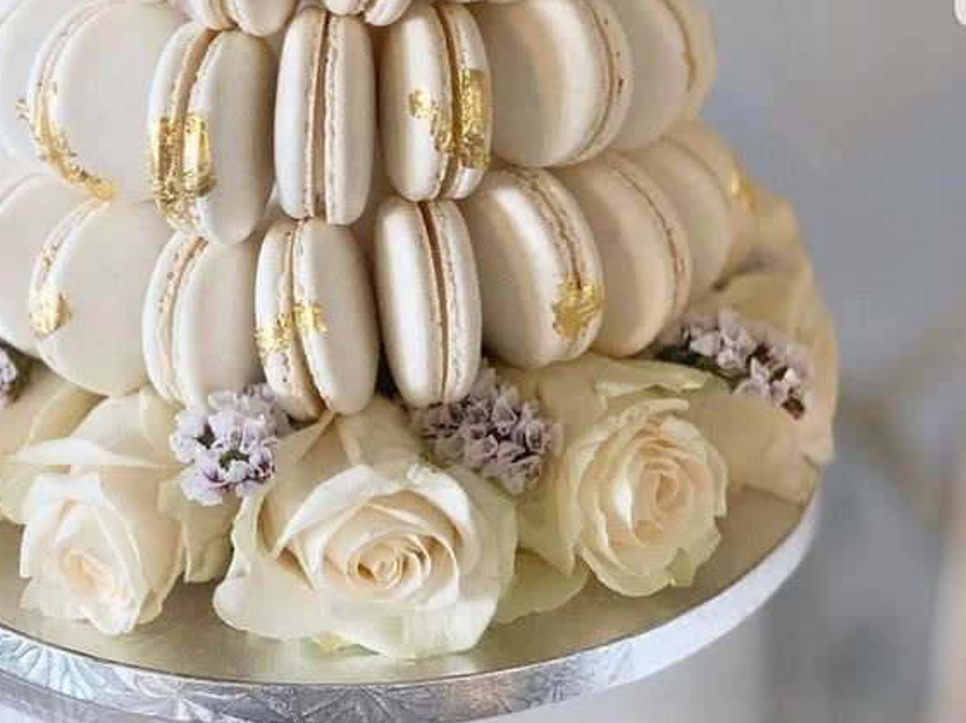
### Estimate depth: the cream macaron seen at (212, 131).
64.3 centimetres or so.

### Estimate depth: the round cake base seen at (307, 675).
64.7 centimetres or so.

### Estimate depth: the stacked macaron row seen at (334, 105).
63.9 centimetres or so.

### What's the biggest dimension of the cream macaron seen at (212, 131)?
It comes to about 4.5 centimetres.

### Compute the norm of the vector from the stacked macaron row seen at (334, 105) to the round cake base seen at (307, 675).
Just about 12.4 centimetres.

